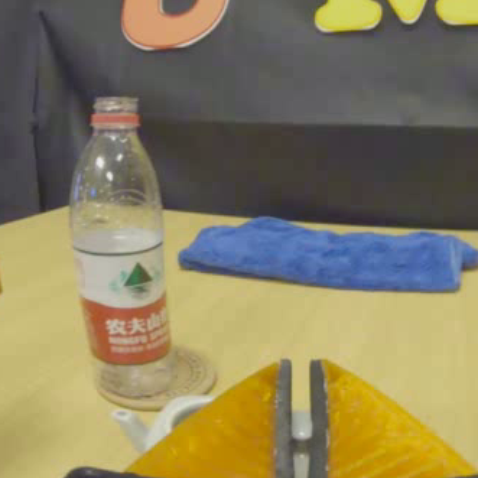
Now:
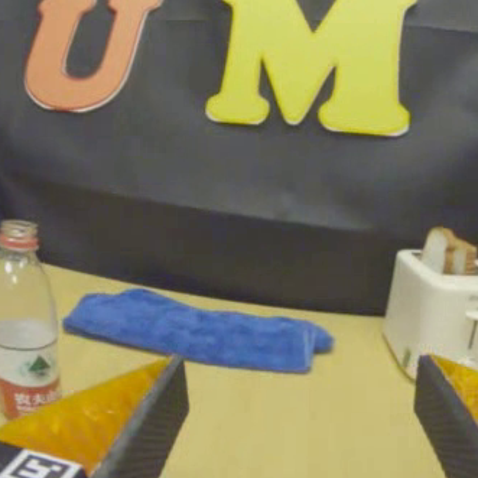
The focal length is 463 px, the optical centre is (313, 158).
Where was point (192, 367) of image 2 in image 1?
[328, 299]
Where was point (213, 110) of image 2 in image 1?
[323, 20]
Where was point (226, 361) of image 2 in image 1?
[364, 284]
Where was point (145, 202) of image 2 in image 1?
[263, 128]
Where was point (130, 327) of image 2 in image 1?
[253, 254]
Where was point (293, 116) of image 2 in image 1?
[409, 14]
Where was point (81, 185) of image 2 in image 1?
[193, 120]
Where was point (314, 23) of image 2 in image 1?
out of view
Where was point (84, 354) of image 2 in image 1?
[200, 286]
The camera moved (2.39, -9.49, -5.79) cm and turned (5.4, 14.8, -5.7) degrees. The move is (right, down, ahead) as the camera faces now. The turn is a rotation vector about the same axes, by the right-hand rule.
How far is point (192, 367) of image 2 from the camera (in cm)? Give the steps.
Match in image 1: (328, 299)
Lens distortion: too large to triangulate
Depth ~ 52.2 cm
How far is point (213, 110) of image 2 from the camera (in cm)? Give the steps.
Match in image 1: (323, 20)
Lens distortion: too large to triangulate
Depth ~ 81.3 cm
